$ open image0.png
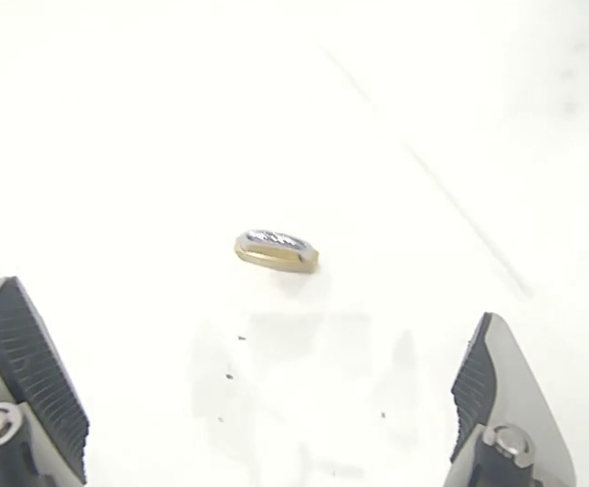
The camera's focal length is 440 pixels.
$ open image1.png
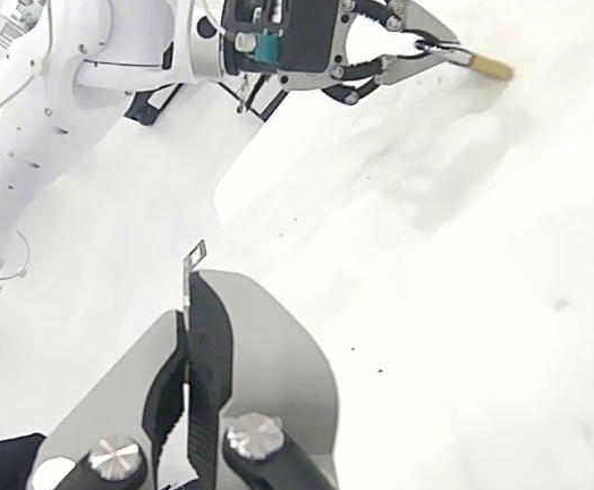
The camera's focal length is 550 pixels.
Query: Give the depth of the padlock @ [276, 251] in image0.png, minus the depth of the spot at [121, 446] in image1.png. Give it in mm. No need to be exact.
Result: 140mm
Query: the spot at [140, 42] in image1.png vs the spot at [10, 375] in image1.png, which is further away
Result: the spot at [10, 375] in image1.png
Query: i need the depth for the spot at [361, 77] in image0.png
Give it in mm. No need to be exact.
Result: ~282mm
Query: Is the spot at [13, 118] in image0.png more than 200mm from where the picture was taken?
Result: yes
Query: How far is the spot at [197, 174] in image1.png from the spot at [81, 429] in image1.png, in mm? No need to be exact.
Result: ~2918mm
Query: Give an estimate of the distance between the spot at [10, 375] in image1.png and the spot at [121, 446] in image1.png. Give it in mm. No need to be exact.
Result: ~3729mm
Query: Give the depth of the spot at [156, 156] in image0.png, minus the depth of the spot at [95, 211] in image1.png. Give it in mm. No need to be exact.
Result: -3459mm
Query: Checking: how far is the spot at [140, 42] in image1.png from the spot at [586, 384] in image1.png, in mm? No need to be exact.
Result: ~346mm
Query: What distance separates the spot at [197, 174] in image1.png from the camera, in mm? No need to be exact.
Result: ~2938mm
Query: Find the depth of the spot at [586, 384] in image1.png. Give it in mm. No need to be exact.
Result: ~276mm
